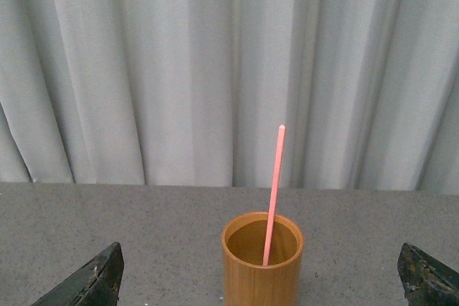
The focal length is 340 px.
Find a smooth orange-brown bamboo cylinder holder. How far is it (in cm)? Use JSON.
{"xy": [261, 294], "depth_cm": 31.7}
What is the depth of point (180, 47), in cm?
51.6
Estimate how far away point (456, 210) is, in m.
0.58
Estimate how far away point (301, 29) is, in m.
0.51
